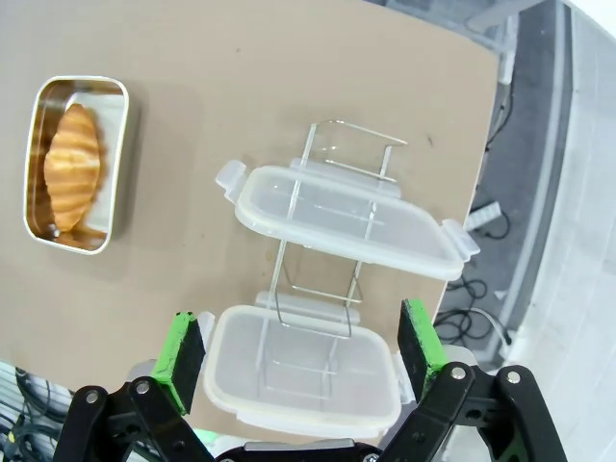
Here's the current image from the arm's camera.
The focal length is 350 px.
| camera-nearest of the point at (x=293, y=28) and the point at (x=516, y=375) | the point at (x=516, y=375) |
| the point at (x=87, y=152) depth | 324 mm |
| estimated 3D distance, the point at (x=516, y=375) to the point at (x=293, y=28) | 379 mm |
